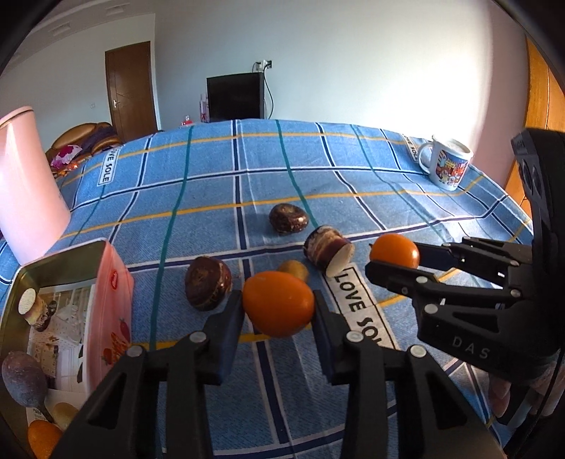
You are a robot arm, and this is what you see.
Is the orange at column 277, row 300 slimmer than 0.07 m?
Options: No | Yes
Yes
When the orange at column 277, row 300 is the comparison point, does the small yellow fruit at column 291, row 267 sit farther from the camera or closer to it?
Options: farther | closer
farther
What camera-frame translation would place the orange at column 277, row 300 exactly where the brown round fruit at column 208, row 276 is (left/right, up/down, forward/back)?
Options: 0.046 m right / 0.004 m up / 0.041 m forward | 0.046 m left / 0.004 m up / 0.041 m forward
0.046 m left / 0.004 m up / 0.041 m forward
